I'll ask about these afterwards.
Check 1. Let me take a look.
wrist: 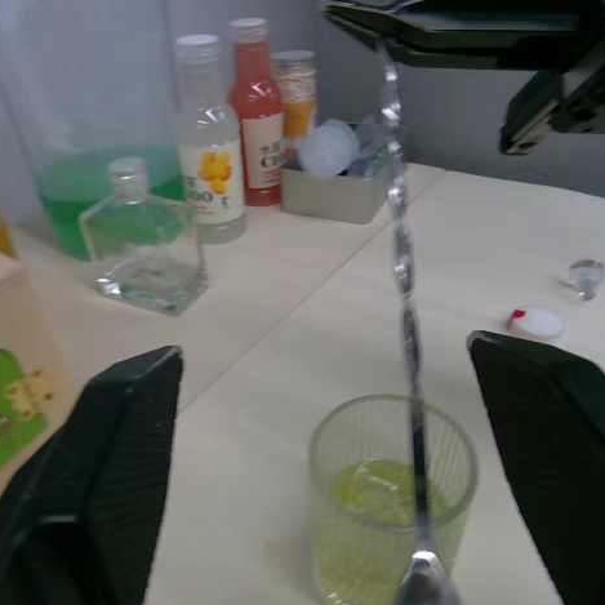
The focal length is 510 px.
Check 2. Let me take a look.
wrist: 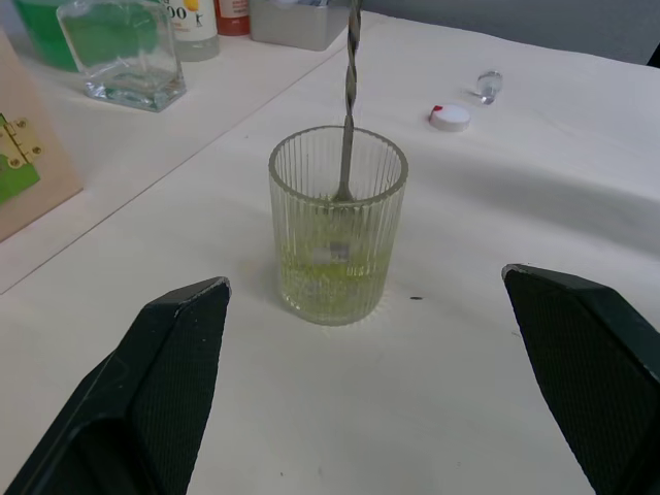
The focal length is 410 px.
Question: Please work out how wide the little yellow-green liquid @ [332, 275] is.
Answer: ~5.9 cm

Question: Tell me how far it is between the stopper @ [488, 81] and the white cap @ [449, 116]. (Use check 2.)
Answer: ~8.5 cm

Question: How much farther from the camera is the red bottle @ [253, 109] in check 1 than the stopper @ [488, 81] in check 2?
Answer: 11.0 cm

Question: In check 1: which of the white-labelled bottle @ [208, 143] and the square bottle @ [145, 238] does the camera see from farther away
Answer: The white-labelled bottle

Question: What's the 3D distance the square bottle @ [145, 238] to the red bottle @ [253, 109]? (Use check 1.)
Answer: ~22.8 cm

